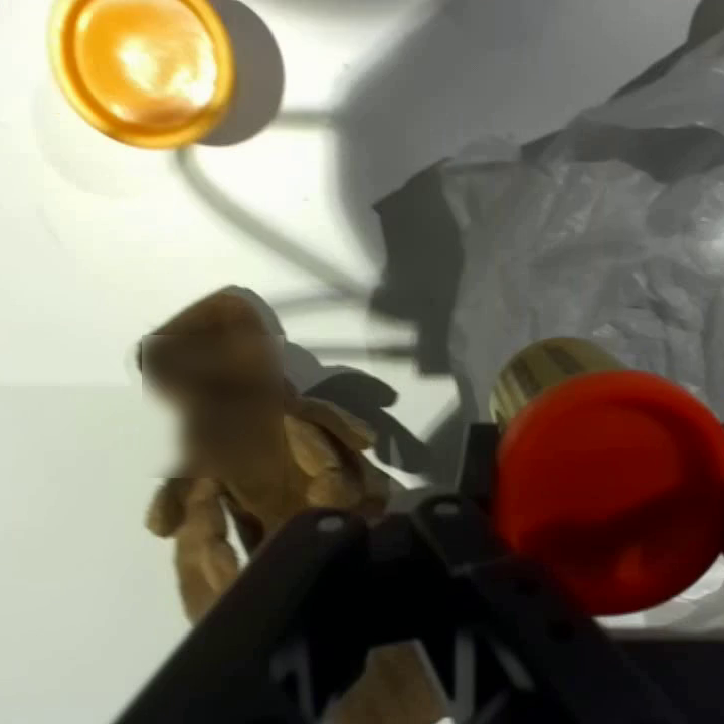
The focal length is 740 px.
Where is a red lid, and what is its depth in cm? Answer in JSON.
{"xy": [616, 476], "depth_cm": 14.7}
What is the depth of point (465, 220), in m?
0.246
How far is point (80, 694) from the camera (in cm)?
35.1
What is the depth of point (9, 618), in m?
0.332
